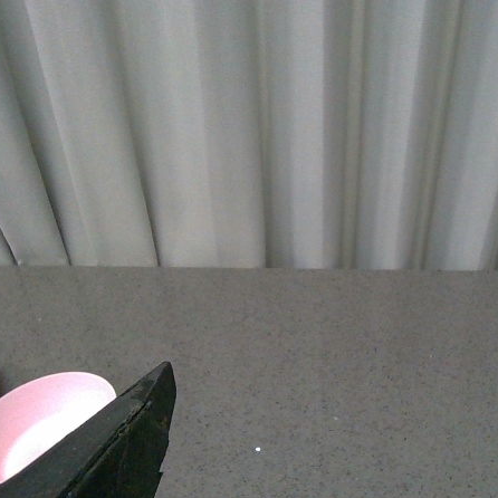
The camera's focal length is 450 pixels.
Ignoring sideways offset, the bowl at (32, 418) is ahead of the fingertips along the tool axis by 8.8 inches.
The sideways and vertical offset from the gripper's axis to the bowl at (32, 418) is 11.0 inches left and 10.5 inches down.
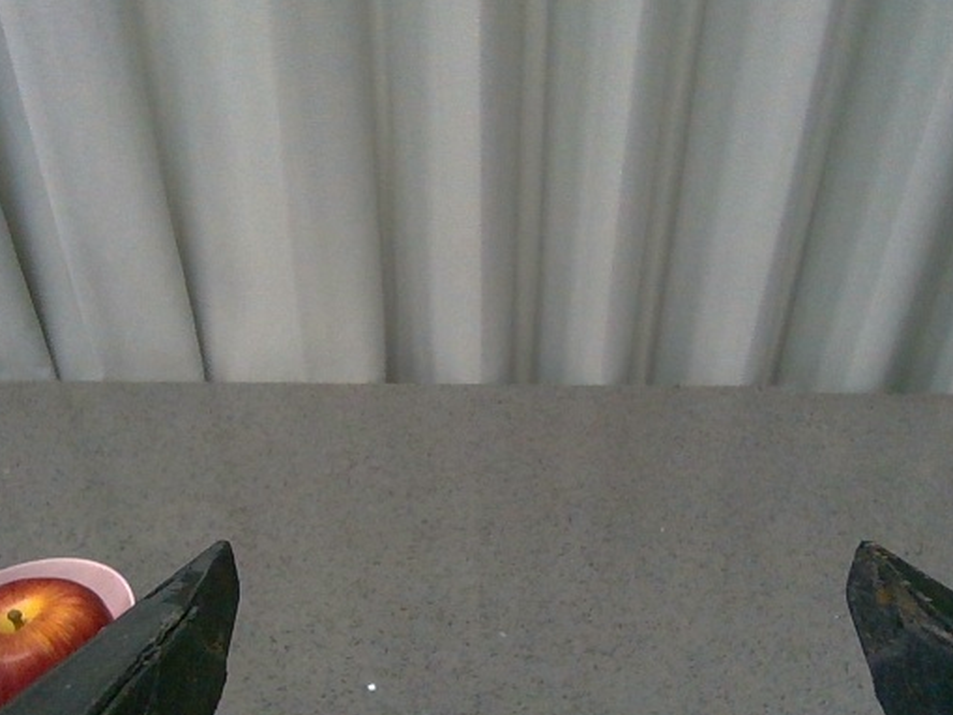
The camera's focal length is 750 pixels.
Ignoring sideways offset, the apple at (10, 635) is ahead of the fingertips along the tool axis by 6.5 inches.
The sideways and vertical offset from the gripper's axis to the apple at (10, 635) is 8.7 inches left and 7.9 inches down.
